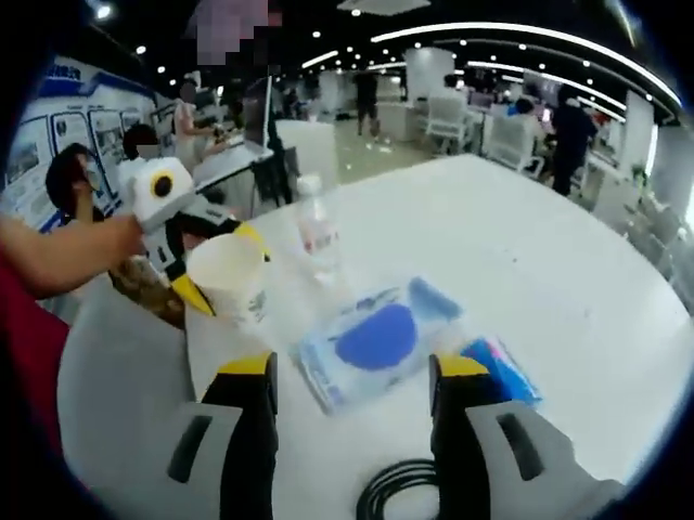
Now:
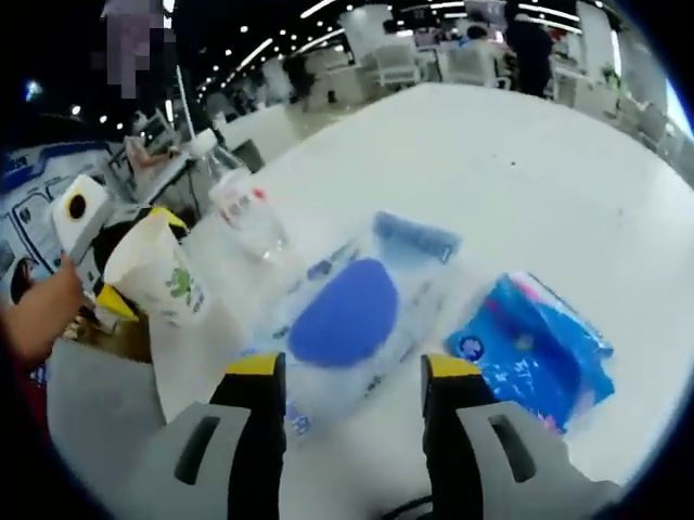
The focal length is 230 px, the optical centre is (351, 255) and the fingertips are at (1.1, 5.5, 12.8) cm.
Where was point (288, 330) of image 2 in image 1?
[337, 339]
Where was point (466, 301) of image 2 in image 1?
[455, 348]
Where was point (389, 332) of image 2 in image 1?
[407, 355]
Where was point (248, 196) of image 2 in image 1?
[331, 236]
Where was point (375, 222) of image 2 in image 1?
[412, 282]
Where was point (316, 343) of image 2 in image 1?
[356, 351]
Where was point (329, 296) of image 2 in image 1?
[370, 323]
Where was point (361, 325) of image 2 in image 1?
[389, 347]
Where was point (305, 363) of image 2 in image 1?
[345, 362]
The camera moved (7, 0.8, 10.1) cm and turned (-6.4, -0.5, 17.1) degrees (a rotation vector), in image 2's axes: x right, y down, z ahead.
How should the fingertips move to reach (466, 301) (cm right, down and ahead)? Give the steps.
Match in image 1: (455, 348)
Lens distortion: too large to triangulate
Depth ~ 16.4 cm
Right of the camera ~ 9.1 cm
Down from the camera ~ 3.7 cm
Offset = (right, down, depth) - fingertips = (9.1, 3.7, 16.4) - (1.1, 5.5, 12.8) = (8.0, -1.8, 3.6) cm
Between the fingers? no
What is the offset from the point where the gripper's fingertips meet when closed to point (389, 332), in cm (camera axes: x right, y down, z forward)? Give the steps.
Match in image 1: (407, 355)
Lens distortion: too large to triangulate
Depth ~ 16.8 cm
Right of the camera ~ 2.9 cm
Down from the camera ~ 5.9 cm
Offset = (right, down, depth) - fingertips = (2.9, 5.9, 16.8) - (1.1, 5.5, 12.8) = (1.8, 0.4, 4.0) cm
Between the fingers? no
